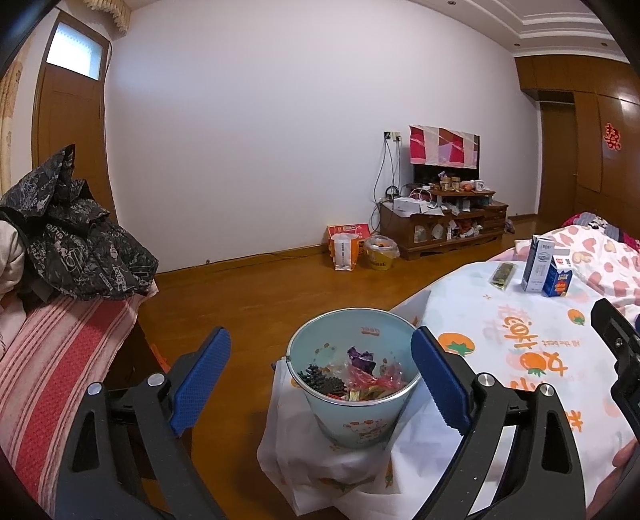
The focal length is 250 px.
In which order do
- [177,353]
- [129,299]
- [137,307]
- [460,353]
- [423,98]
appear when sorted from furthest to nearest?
[423,98]
[177,353]
[137,307]
[129,299]
[460,353]

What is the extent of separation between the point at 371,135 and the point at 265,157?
0.96 meters

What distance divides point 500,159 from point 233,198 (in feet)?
10.77

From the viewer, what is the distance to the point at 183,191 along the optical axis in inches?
69.88

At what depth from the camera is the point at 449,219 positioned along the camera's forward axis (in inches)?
78.40

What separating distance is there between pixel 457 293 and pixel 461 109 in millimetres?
2733

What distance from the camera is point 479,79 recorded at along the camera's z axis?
1.94 m

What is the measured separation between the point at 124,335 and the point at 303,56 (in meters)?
2.26

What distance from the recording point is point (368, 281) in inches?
69.48

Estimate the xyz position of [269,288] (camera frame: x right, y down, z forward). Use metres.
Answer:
(-0.374, 0.184, 1.780)

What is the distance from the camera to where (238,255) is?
6.982ft

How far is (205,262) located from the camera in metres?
2.07

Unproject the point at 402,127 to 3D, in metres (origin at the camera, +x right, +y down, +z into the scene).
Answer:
(0.784, -1.295, 2.011)

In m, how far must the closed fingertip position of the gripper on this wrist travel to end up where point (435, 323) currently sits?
0.33

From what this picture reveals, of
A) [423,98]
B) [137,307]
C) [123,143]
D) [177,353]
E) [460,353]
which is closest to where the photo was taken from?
[460,353]

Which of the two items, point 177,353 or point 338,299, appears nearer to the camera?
point 177,353

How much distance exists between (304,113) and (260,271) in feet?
4.54

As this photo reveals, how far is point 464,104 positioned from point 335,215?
2062 mm

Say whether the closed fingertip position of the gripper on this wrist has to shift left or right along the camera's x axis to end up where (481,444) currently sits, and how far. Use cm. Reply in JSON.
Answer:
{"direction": "right", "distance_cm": 4.4}

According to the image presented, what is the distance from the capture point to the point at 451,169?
6.918 ft

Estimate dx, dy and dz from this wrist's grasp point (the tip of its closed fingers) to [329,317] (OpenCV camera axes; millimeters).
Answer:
(18, 69, 338)

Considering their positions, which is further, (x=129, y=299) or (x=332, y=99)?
(x=332, y=99)

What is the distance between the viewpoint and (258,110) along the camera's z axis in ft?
5.52

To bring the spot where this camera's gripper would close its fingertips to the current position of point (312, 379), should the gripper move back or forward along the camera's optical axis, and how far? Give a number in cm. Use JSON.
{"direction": "forward", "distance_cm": 24.3}

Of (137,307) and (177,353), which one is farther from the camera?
(177,353)

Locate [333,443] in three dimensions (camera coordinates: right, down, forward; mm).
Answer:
(27, 370, 409)

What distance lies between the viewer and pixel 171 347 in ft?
3.96
